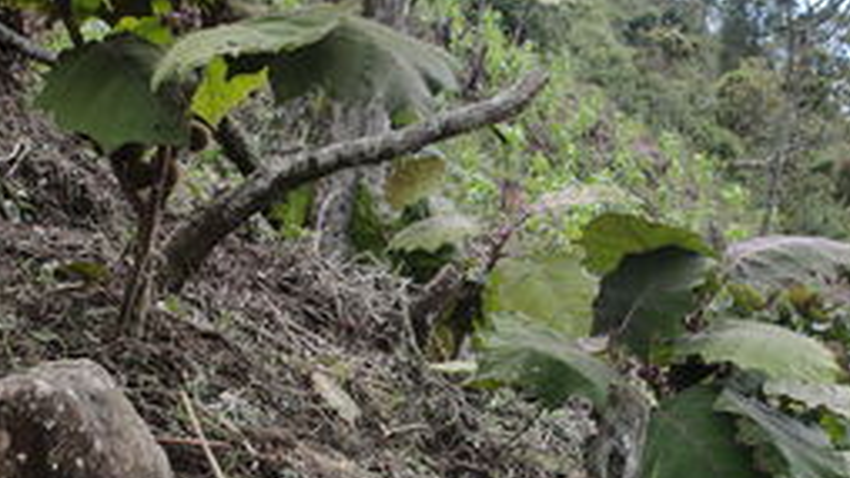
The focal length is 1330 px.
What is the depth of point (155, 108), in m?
1.745
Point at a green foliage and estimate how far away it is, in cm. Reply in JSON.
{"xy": [694, 419], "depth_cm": 197.9}
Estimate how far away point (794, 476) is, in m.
1.849
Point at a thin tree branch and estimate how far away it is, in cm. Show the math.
Location: (316, 168)
Edge pixels: (158, 259), (547, 75)
Apparent span = √((547 − 158)² + (259 − 75)²) = 430 px
Actual span ≈ 69.3 cm
Depth = focal length × actual span ÷ apparent span = 1330 × 69.3 ÷ 430 = 214.3 cm
